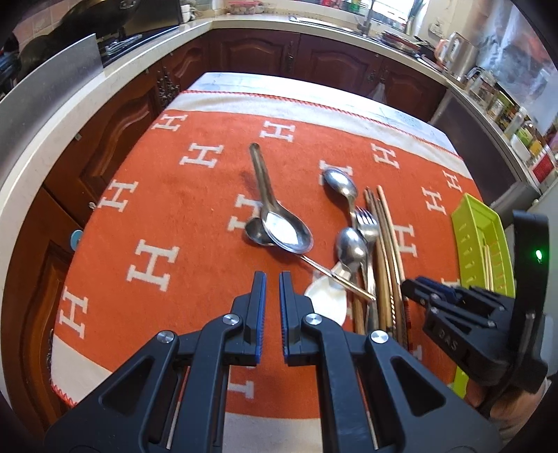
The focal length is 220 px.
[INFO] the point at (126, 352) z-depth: 131mm
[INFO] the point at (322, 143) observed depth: 296mm
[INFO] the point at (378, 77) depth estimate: 717mm
